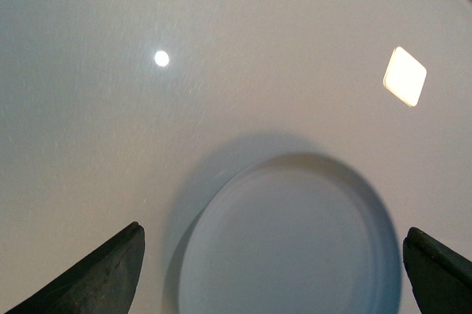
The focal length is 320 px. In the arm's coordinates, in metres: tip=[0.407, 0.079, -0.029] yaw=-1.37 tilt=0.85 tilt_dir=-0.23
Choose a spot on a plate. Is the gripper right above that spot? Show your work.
Plate: pixel (290, 270)
Where the gripper would land: (167, 236)
Offset right in the picture ≈ 0.102 m
Offset up in the picture ≈ -0.025 m
Picture right, in the arm's axes = (cos(yaw), sin(yaw)) = (cos(-1.37), sin(-1.37)) = (0.199, -0.980)
Picture up, in the arm's axes = (-sin(yaw), cos(yaw)) = (0.980, 0.199)
Move = offset right × picture right + offset up × picture up = 0.102 × (0.199, -0.980) + (-0.025) × (0.980, 0.199) = (-0.004, -0.105) m
Target = tip + move = (0.407, 0.079) + (-0.004, -0.105) = (0.403, -0.026) m
Length of the move = √((-0.004)² + (-0.105)²) = 0.105 m
Lined up (within 0.02 m)? 0.105 ≥ 0.02, so no
